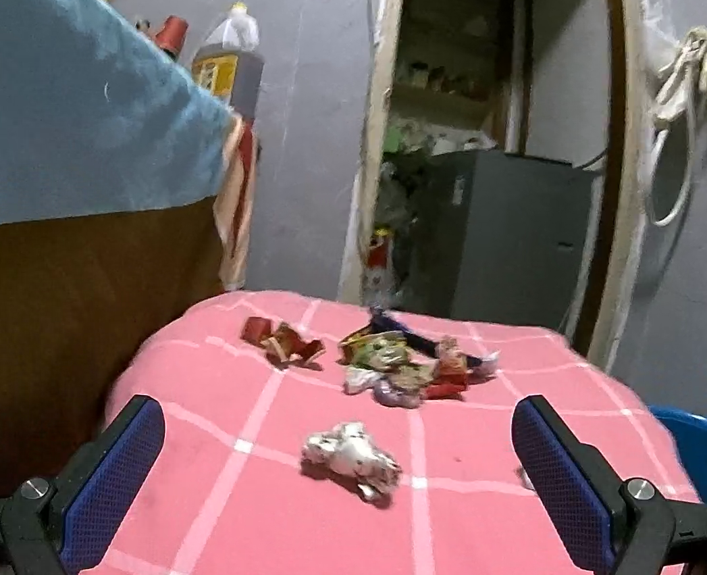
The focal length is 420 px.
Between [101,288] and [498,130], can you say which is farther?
[498,130]

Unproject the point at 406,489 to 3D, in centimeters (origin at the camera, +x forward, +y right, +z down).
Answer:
(21.6, 3.1, 11.5)

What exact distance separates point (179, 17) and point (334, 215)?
1.900 feet

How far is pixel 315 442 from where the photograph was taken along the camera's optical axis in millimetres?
214

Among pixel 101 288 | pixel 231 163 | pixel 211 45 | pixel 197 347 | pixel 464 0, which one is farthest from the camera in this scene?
pixel 464 0

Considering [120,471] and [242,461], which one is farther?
[242,461]

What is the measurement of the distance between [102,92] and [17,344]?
0.480 feet

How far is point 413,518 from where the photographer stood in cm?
19.5

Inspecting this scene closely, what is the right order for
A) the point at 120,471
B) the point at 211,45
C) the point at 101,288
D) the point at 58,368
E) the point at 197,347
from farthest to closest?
the point at 211,45, the point at 197,347, the point at 101,288, the point at 58,368, the point at 120,471

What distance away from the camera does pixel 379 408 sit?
0.296 m

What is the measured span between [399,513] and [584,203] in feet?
4.610

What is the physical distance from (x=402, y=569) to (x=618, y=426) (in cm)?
25.1

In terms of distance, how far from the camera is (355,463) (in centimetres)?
20.7

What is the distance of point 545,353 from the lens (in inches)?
18.19

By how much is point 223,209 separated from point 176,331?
0.260 metres

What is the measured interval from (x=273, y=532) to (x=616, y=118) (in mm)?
1241

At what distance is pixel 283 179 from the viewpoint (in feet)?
2.693

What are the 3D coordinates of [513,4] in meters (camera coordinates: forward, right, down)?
(1.813, 0.926, -1.585)

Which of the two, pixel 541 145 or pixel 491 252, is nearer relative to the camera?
pixel 491 252

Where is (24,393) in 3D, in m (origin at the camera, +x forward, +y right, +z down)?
(0.164, -0.174, 0.058)

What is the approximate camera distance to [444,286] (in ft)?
4.483

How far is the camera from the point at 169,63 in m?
0.263

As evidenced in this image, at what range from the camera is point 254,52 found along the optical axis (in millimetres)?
631
